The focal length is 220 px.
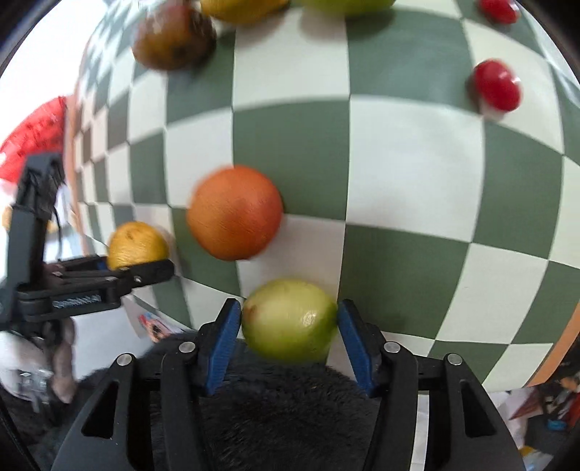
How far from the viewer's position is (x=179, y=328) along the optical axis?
0.247 meters

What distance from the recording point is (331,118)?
105 mm

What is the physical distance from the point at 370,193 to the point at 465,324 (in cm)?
11.0

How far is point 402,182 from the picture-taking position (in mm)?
102

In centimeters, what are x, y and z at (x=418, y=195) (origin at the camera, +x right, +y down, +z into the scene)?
(6.8, -2.7, 10.1)

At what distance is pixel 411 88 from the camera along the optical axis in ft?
0.267

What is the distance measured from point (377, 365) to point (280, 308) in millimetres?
53

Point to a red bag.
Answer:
(36, 137)

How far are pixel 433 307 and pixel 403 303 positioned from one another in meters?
0.021

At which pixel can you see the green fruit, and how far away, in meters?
(290, 320), 0.101 meters

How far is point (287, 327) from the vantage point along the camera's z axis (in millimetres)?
101

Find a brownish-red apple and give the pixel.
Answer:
(174, 36)

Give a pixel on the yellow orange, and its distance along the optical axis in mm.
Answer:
(136, 244), 149 mm

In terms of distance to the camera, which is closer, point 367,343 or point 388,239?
point 367,343

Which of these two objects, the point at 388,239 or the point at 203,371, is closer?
the point at 203,371

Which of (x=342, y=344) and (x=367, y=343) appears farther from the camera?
(x=342, y=344)

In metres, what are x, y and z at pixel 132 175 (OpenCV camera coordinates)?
(-0.168, -0.077, 0.191)

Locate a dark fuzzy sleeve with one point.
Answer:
(282, 405)

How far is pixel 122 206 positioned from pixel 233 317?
0.750 feet

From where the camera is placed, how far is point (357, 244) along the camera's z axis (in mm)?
124

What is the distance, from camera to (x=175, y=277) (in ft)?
0.688

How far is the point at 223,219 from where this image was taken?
0.344 ft
